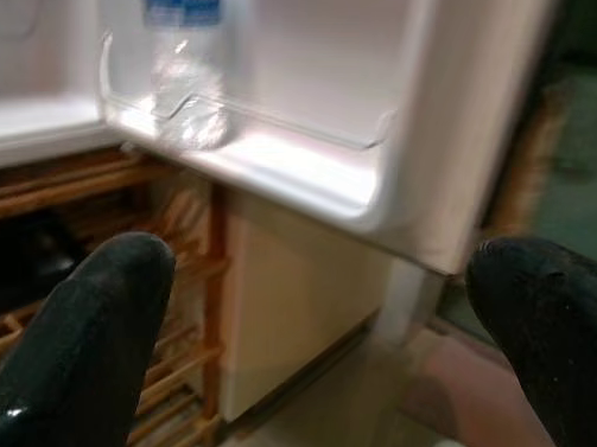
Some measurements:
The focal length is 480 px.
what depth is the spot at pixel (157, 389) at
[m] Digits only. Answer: 0.848
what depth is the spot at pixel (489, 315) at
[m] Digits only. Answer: 0.094
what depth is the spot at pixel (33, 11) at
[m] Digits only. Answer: 0.586
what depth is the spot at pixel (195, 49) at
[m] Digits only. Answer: 0.358
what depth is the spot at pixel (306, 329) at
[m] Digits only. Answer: 1.006
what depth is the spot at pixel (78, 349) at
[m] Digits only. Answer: 0.062
